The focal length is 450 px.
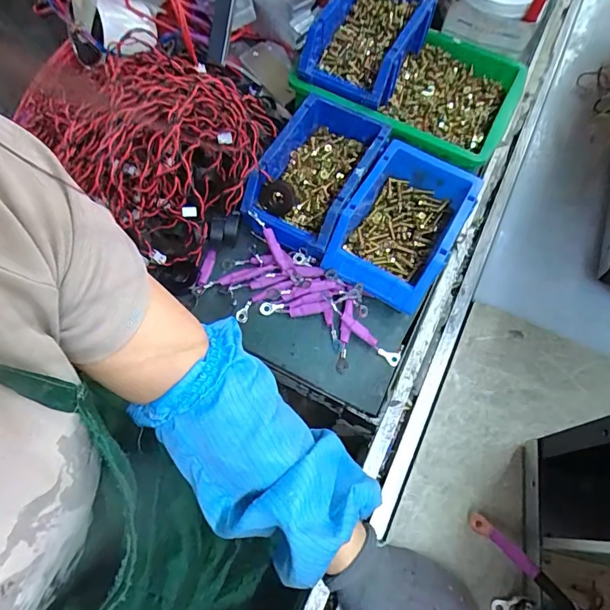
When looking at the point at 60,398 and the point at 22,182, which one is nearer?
the point at 22,182

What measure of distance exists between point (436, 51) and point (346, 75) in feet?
0.50

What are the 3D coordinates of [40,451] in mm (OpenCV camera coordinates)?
(-139, 77, 234)

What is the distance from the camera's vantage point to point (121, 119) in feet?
1.30

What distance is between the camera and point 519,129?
64.6cm

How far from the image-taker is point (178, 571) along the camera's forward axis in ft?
1.35

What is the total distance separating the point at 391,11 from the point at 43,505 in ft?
1.90

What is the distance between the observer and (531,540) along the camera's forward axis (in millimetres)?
404

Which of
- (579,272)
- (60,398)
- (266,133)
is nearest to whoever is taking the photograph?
(60,398)

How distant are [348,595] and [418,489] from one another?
0.389 feet

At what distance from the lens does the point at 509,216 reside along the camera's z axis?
0.57 metres

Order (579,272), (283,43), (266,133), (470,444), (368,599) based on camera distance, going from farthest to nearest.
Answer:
(283,43), (579,272), (266,133), (470,444), (368,599)

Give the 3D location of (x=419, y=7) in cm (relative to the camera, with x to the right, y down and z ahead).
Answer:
(13.6, -35.2, 52.7)

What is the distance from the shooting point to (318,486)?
0.34m

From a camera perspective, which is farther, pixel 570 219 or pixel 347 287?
pixel 570 219

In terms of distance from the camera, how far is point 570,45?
2.415 feet

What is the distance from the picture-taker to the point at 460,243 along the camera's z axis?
53.7cm

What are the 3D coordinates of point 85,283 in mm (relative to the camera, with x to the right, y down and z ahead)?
(-123, -12, 250)

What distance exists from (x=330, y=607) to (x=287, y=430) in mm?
162

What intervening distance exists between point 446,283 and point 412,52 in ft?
1.03

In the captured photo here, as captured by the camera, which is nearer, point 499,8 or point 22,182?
point 22,182

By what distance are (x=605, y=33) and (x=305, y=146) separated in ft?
2.24

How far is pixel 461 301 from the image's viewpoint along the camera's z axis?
1.655ft
